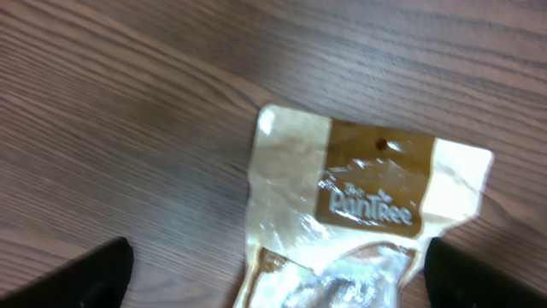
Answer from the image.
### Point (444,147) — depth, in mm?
181

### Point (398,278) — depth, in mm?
213

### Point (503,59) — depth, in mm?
178

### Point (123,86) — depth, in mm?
177

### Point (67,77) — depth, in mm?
174

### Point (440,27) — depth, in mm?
172

